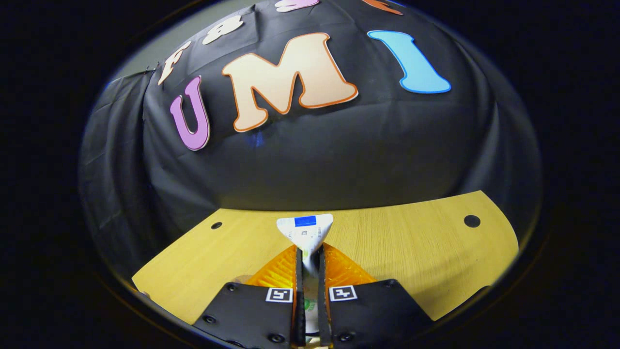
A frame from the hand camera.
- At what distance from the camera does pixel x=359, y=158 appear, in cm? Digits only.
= 38.1
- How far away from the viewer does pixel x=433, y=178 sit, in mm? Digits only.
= 339
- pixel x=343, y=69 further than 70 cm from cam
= nope
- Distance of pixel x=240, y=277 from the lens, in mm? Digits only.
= 262
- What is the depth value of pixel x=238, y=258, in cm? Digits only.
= 33.1
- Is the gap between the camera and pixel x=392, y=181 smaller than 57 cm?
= yep
